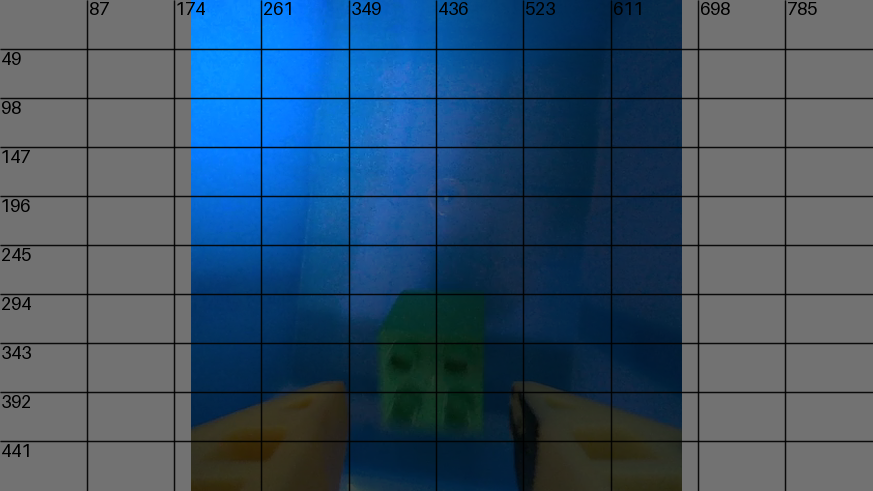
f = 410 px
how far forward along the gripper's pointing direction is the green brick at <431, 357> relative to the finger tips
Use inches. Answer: In the gripper's forward direction, the gap from the tips to the green brick at <431, 357> measures 0.7 inches.
